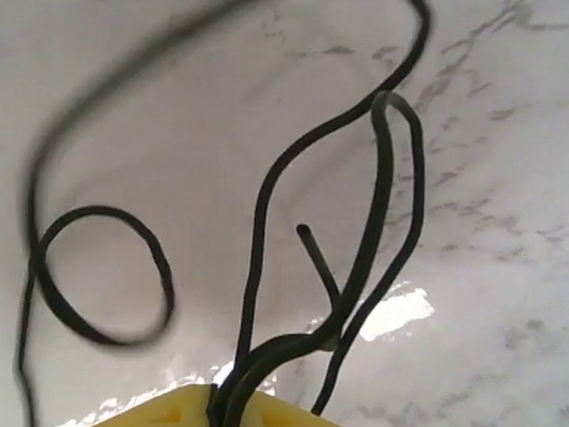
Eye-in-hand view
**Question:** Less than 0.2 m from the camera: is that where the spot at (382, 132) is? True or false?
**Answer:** True.

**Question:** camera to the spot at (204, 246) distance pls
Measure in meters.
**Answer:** 0.106

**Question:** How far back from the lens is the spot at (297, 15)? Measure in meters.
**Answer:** 0.098

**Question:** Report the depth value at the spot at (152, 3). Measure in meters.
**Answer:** 0.094

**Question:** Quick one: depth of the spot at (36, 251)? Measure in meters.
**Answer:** 0.102

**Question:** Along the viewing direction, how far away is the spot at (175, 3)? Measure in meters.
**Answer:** 0.094

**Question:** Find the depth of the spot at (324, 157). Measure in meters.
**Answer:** 0.105

